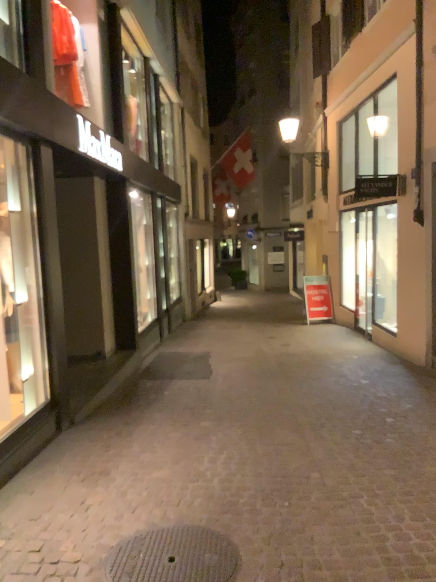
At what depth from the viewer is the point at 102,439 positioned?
4258 millimetres

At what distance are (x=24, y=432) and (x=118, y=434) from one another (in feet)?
2.79

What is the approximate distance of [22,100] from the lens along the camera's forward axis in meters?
3.75

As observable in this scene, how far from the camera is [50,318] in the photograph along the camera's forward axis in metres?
4.45

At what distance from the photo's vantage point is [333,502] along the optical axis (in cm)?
313

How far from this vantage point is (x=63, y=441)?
4180 mm

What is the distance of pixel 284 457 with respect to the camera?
12.6 ft

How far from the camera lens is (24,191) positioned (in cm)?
410

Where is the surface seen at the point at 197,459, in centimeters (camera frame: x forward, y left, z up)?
(382, 15, -137)

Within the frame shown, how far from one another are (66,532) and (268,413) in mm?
2489

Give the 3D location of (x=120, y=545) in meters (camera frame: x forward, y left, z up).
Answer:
(2.70, 0.54, -1.44)

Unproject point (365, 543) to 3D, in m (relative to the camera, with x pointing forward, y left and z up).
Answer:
(2.69, -0.82, -1.42)

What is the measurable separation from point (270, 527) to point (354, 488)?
29.9 inches

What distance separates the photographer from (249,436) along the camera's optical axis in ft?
14.1

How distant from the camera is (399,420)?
453cm

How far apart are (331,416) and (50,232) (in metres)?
3.17

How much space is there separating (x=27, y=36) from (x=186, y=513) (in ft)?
13.0
